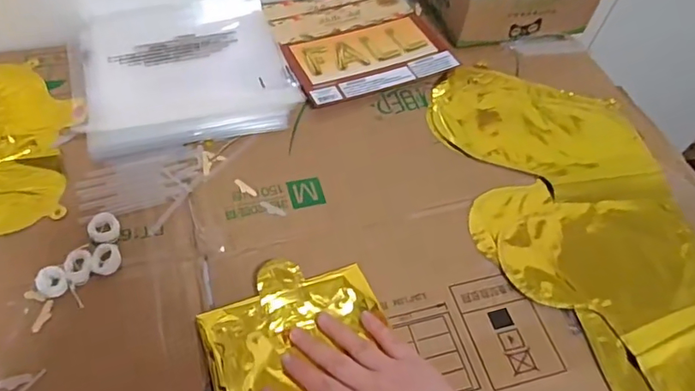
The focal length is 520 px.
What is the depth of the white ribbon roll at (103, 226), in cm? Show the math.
Edge pixels: (86, 228), (120, 228)
True size ≈ 3.0 cm
Size in pixels = 120 − 86 = 34 px
Depth = focal length × true size / size in pixels = 520 × 3.0 / 34 = 45.9 cm
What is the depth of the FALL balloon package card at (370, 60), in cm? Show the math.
Edge pixels: (295, 77), (445, 42)
True size ≈ 18.5 cm
Size in pixels = √((445 − 295)² + (77 − 42)²) = 154 px
Depth = focal length × true size / size in pixels = 520 × 18.5 / 154 = 62.5 cm
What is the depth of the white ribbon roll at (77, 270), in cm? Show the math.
Edge pixels: (77, 248), (77, 286)
True size ≈ 3.3 cm
Size in pixels = 286 − 248 = 38 px
Depth = focal length × true size / size in pixels = 520 × 3.3 / 38 = 45.2 cm
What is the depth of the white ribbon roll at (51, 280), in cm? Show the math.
Edge pixels: (34, 282), (68, 282)
True size ≈ 2.9 cm
Size in pixels = 68 − 34 = 34 px
Depth = focal length × true size / size in pixels = 520 × 2.9 / 34 = 44.4 cm
